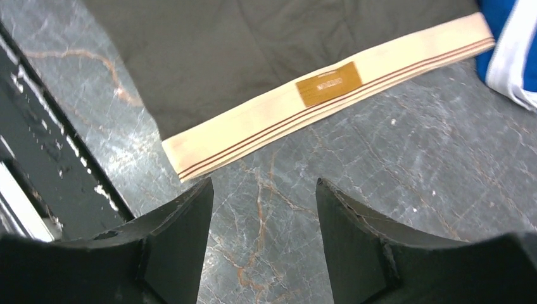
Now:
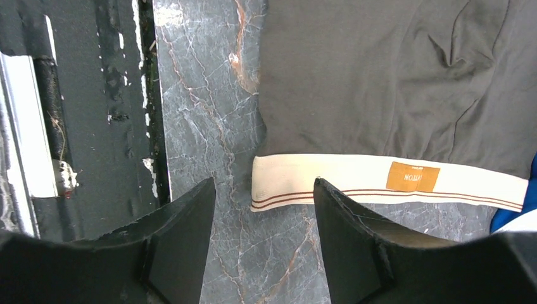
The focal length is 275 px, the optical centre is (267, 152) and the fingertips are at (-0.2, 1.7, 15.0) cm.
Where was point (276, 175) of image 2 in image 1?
[188, 147]
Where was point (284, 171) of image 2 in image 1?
[194, 142]
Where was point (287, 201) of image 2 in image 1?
[212, 163]
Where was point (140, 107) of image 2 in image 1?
[75, 157]
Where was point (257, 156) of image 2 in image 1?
[164, 142]
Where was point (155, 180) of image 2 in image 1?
[110, 199]
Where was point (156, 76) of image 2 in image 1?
[74, 132]
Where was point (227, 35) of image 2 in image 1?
[105, 81]
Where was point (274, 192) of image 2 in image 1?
[194, 160]
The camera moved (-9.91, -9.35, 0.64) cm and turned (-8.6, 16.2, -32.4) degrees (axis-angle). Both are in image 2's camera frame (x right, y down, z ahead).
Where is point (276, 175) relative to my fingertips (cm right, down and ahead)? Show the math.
In image 1: (188, 147)
Lens distortion: small
With the camera's turn undone = (188, 147) rotated by (8.6, -16.2, 32.4) degrees = (125, 32)
Parallax in x = 125 − 276 = -151 px
Pixels from centre = 125 − 267 = -142 px
Depth = (focal length × move right − pixels from centre × move ahead) ÷ parallax = (275 × (-9.91) − (-142) × 0.64) ÷ (-151) = (-2725.25 − (-90.88)) ÷ (-151) = -2634.37 ÷ (-151) = 17.4 cm
Right of the camera = (x − centre x) × depth ÷ focal length = (276 − 267) × 17.4 ÷ 275 = 0.6 cm
Down from the camera = (y − centre y) × depth ÷ focal length = (175 − 152) × 17.4 ÷ 275 = 1.5 cm
Offset = (right, down, depth) − fingertips = (0.6, 1.5, 17.4) − (-0.2, 1.7, 15.0) = (0.8, -0.2, 2.4) cm
If I closed now, would that point be between the fingertips? no
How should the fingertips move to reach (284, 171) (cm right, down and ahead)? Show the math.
In image 1: (194, 142)
Lens distortion: small
With the camera's turn undone = (194, 142) rotated by (8.6, -16.2, 32.4) degrees = (135, 31)
Parallax in x = 135 − 284 = -149 px
Pixels from centre = 135 − 267 = -132 px
Depth = (focal length × move right − pixels from centre × move ahead) ÷ parallax = (275 × (-9.91) − (-132) × 0.64) ÷ (-149) = (-2725.25 − (-84.48)) ÷ (-149) = -2640.77 ÷ (-149) = 17.7 cm
Right of the camera = (x − centre x) × depth ÷ focal length = (284 − 267) × 17.7 ÷ 275 = 1.1 cm
Down from the camera = (y − centre y) × depth ÷ focal length = (171 − 152) × 17.7 ÷ 275 = 1.2 cm
Offset = (right, down, depth) − fingertips = (1.1, 1.2, 17.7) − (-0.2, 1.7, 15.0) = (1.3, -0.5, 2.7) cm
If I closed now, would that point be between the fingertips? no
